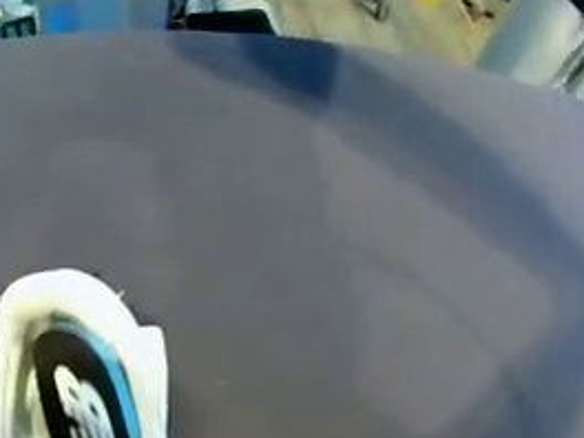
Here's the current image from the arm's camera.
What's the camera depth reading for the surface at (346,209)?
35.6 centimetres
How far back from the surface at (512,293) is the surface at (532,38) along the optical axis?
52.9 centimetres
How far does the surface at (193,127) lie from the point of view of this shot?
34.9 centimetres
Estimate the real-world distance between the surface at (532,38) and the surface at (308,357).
95.7 centimetres
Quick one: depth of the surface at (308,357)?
29.6 centimetres
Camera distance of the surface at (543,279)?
39.6 centimetres
